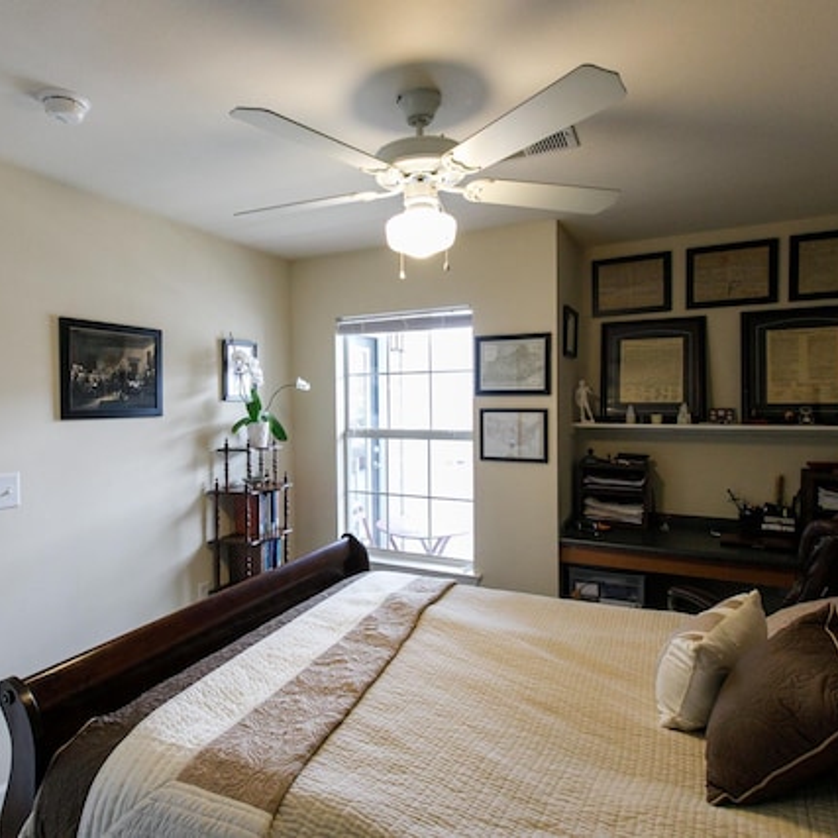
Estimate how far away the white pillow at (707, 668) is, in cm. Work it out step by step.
Edges: (754, 589), (661, 727)
Real size ≈ 39.9 cm
Size in pixels = sqrt((754 - 661)^2 + (727 - 589)^2) = 166 px
Focal length ≈ 570 px
Depth = focal length * real size / size in pixels = 570 * 39.9 / 166 = 137.0 cm
